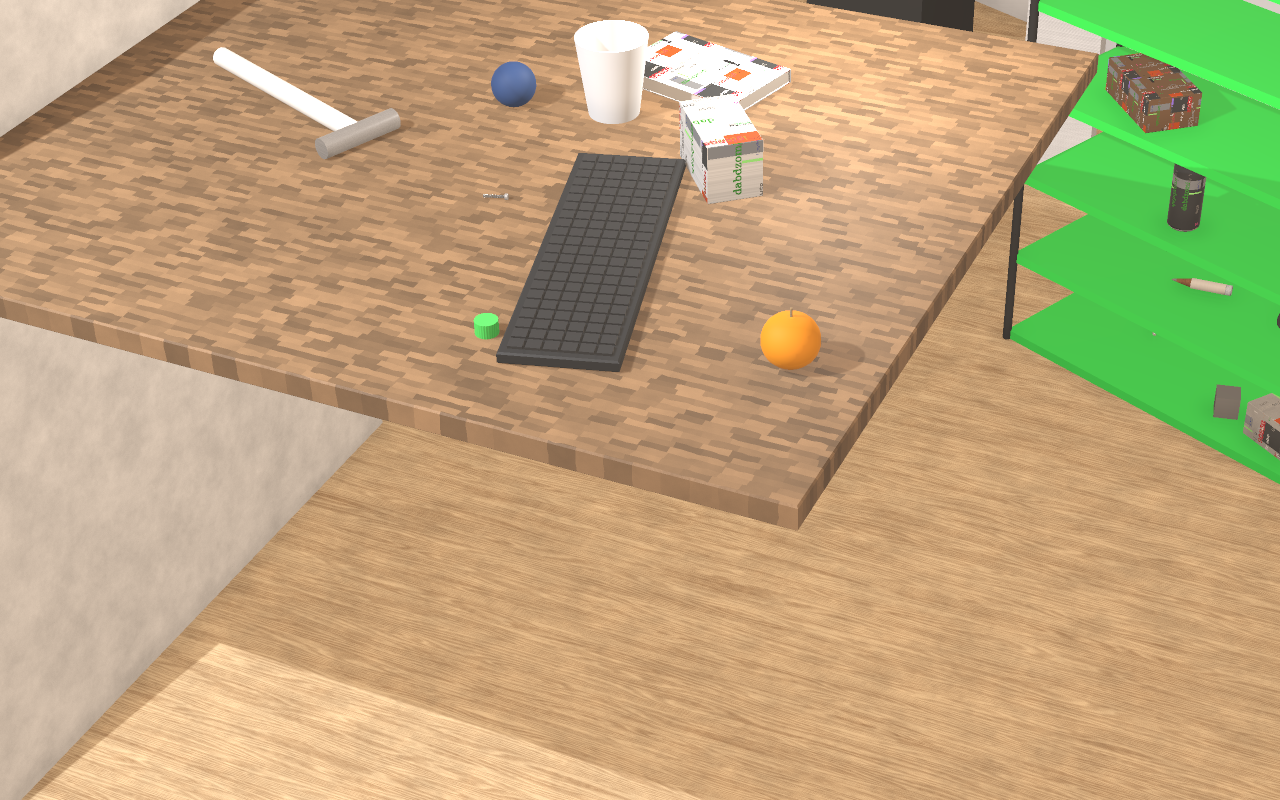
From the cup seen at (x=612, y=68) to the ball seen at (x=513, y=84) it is 0.5ft.
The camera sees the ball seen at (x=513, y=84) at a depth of 8.8ft.
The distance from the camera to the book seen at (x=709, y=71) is 9.0ft.
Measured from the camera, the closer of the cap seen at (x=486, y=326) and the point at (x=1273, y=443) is the cap seen at (x=486, y=326).
